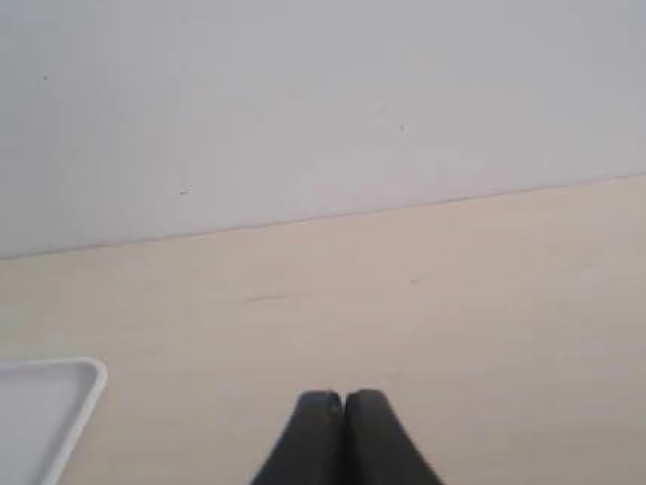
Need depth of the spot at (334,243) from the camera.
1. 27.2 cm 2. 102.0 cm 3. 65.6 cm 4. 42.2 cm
3

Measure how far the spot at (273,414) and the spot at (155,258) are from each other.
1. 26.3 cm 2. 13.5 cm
1

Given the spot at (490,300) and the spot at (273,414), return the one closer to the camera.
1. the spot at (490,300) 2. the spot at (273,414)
2

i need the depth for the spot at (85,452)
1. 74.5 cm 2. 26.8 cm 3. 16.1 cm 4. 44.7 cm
4

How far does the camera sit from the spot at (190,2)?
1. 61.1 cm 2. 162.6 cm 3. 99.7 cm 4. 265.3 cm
1

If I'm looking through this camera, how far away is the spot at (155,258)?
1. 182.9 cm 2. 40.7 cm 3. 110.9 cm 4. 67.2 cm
4

